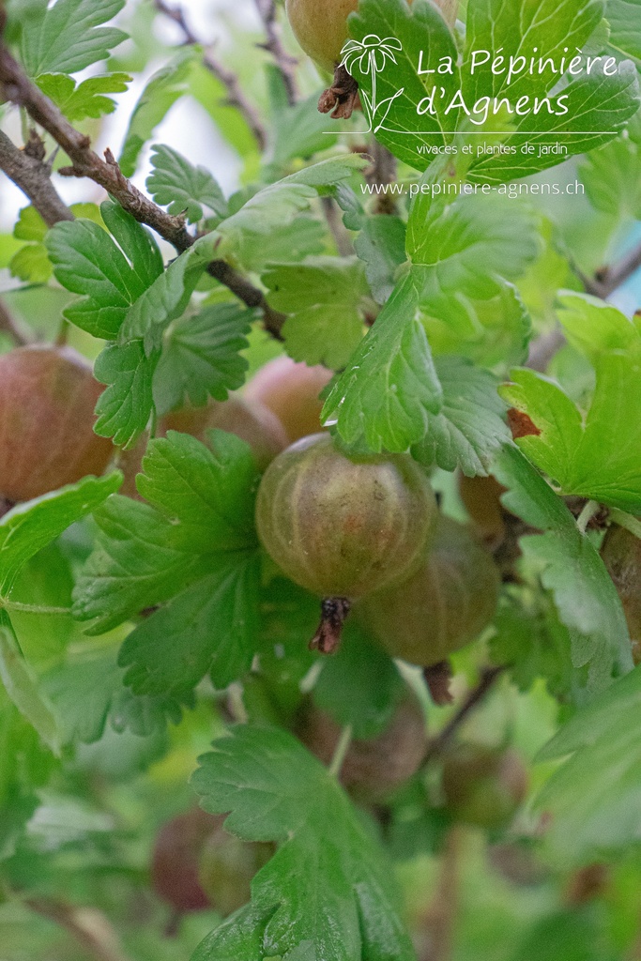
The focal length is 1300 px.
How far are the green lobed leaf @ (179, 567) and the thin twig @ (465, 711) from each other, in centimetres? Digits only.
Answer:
7.6
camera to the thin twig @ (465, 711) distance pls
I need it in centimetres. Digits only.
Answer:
21.6
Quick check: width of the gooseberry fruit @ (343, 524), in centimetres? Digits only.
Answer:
1.9
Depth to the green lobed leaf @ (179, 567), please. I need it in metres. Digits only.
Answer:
0.158
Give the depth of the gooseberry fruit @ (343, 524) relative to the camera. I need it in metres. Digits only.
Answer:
0.145
